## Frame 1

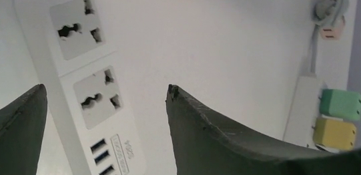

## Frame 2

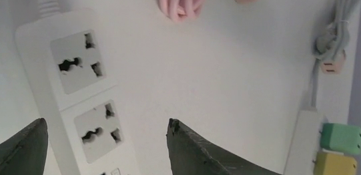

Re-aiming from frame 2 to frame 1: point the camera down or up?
down

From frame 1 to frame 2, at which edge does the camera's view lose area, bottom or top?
bottom

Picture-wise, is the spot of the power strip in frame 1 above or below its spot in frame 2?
above

